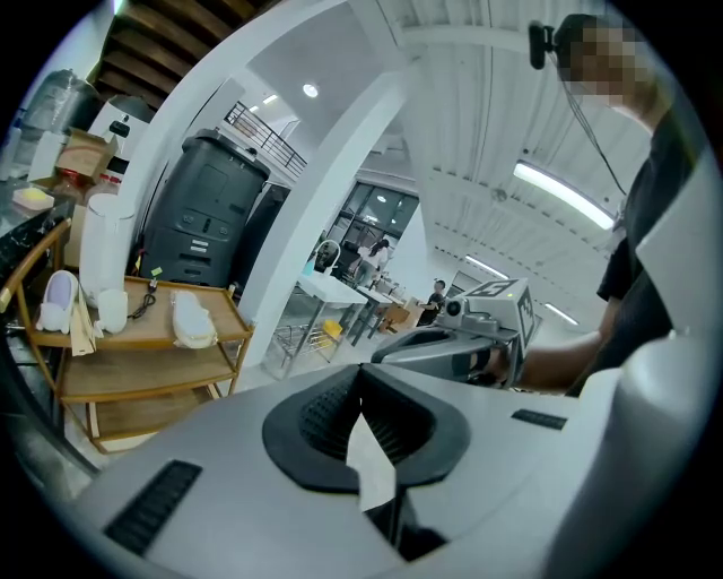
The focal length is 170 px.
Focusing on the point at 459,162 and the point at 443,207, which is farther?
the point at 443,207

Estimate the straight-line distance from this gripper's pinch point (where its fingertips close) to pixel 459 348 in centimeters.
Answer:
7.2

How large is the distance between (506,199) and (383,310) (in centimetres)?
238.5

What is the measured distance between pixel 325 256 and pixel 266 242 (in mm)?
666

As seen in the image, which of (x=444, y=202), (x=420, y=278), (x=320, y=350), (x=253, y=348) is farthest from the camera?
(x=420, y=278)

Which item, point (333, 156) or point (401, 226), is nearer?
point (333, 156)

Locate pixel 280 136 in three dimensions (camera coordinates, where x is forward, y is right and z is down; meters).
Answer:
(4.201, -2.571, -4.826)

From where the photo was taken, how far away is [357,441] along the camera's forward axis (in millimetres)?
948

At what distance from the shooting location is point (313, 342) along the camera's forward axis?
173.6cm

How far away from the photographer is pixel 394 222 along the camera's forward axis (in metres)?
6.254

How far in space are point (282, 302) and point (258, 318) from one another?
199mm

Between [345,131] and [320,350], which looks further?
[320,350]

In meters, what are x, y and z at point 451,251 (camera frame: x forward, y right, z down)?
(4.992, 2.921, -1.037)

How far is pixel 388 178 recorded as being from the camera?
18.879 ft

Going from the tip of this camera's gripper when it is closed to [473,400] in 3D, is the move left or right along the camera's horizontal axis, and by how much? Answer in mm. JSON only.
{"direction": "right", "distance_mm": 33}

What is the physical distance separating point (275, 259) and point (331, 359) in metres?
1.235

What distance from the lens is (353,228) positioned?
692.1 cm

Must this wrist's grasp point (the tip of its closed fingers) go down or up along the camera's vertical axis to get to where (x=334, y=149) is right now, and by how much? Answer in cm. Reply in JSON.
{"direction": "up", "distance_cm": 89.5}

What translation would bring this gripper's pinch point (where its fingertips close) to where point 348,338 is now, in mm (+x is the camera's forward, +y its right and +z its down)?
(2336, -173, 756)

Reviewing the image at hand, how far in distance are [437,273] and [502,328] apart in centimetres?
574.4

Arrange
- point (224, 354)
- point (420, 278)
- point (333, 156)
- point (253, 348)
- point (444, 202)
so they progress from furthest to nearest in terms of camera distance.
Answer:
point (420, 278) > point (444, 202) > point (253, 348) > point (333, 156) > point (224, 354)

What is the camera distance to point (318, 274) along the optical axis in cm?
149.5

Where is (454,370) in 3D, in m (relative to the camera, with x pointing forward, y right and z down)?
(0.117, 0.076, 0.069)

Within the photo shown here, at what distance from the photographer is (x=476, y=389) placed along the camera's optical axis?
0.053 metres

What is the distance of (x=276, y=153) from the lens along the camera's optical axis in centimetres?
444.7

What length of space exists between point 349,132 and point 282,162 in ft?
18.297

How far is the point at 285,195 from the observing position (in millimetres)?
1222
